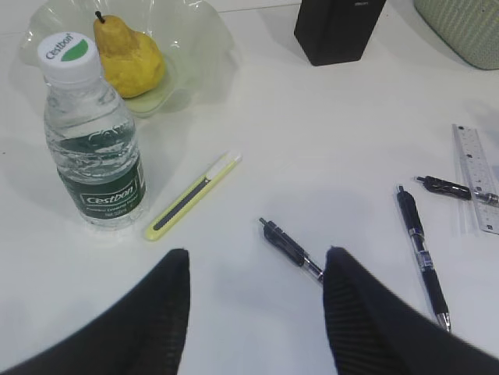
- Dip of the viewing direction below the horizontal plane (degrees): 57
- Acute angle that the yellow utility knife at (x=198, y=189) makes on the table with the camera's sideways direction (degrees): 54
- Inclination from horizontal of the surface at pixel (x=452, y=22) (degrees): 81
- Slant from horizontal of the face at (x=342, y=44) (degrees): 89
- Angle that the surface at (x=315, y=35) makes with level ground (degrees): 89
